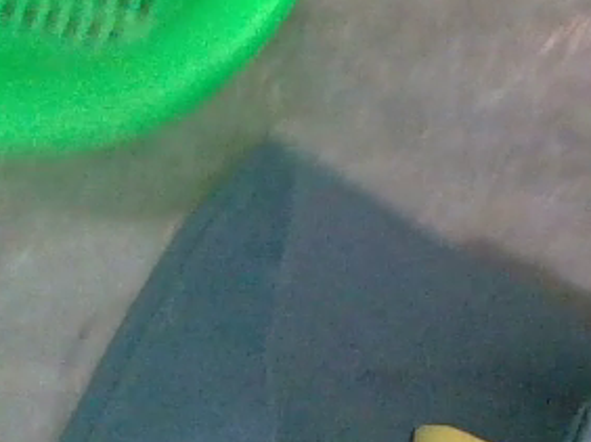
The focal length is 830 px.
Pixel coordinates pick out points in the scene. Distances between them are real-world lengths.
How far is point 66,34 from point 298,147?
81 millimetres

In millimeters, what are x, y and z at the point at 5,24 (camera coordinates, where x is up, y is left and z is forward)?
(61, 89, 264)

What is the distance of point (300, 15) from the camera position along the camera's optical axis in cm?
27.4

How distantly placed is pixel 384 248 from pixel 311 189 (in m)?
0.031

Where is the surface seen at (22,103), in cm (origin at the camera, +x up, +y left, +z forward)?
(2.4, 5.4, 17.0)

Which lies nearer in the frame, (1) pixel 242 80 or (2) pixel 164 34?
(2) pixel 164 34

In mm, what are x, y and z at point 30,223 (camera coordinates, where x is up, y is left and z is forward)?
(0, 80, 265)

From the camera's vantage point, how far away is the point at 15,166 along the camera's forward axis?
266mm

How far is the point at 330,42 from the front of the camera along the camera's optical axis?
0.274 m

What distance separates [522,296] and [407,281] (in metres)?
0.039

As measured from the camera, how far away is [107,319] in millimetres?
263

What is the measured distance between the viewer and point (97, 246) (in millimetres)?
265

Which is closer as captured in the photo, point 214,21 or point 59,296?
point 214,21

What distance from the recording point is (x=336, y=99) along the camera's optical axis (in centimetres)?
27.2

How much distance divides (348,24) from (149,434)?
14.5cm

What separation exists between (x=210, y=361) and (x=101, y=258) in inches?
1.82

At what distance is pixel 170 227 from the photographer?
267 millimetres

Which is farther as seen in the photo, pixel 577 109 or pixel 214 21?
pixel 577 109

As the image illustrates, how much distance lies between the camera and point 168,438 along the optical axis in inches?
10.28

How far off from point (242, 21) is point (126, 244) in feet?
0.367

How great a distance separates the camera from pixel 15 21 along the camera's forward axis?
264 millimetres
